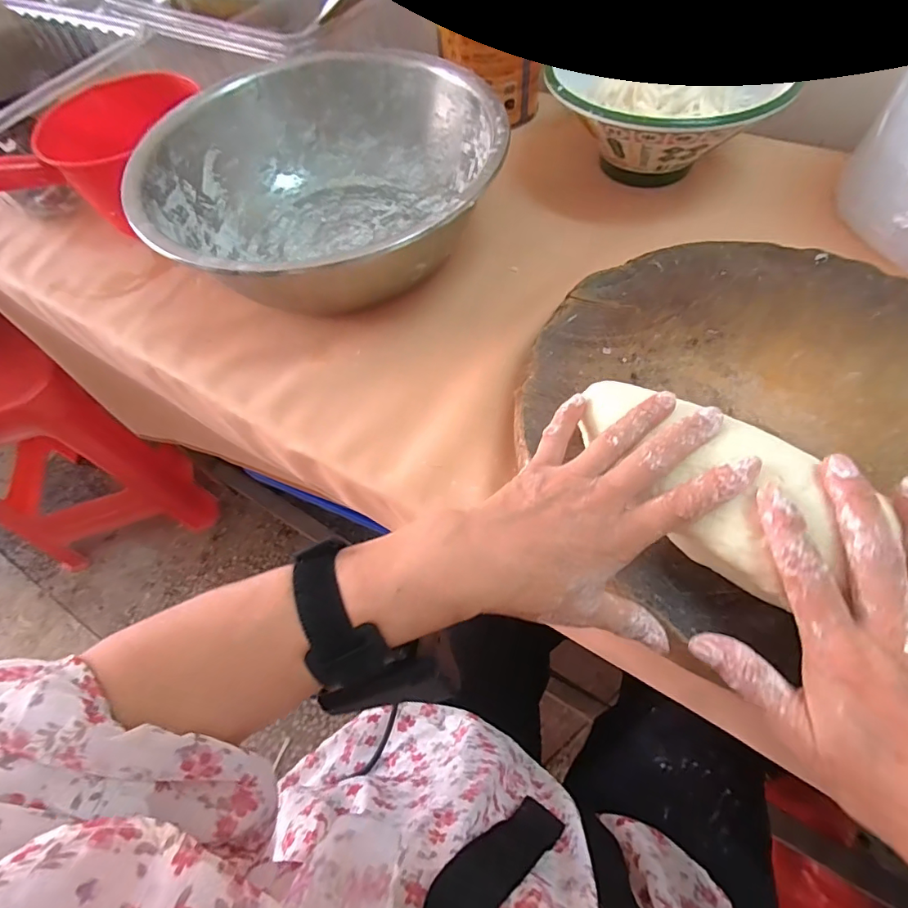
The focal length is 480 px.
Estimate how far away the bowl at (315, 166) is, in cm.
47.8
